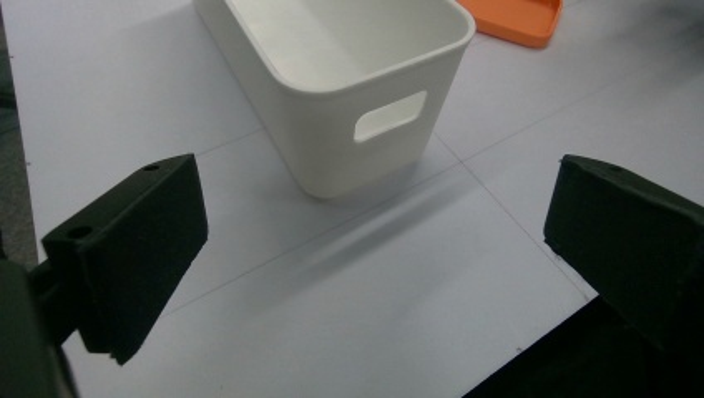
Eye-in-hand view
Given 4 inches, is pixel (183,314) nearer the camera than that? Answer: No.
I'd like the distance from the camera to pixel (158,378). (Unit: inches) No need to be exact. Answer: 7 inches.
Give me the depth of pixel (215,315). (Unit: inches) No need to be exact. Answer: 7 inches.
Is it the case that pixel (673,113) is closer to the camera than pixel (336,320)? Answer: No.
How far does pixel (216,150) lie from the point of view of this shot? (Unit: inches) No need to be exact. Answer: 10 inches.
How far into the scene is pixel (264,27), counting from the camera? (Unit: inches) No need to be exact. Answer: 12 inches.
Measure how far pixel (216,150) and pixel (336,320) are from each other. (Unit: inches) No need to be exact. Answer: 5 inches.
